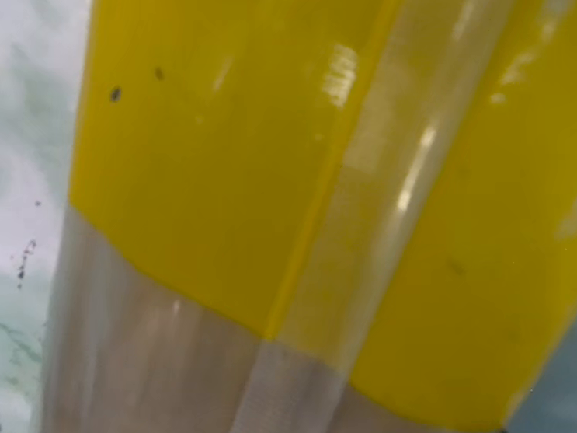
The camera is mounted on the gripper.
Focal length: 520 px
How much distance separates the camera from the surface at <70, 39>? Reply in plain English.

The distance between the lens and the surface at <70, 39> is 0.097 m.

Let me know the depth of the surface at <6, 196>. Reply in plain English.

The surface at <6, 196> lies at roughly 0.117 m from the camera.

The surface at <88, 9> from the surface at <24, 251>, distance? Reply in plain English.

The direct distance between the surface at <88, 9> and the surface at <24, 251> works out to 0.060 m.

Depth of the surface at <24, 251> from the viewer? Reply in plain English.

The z-distance from the camera to the surface at <24, 251> is 0.122 m.

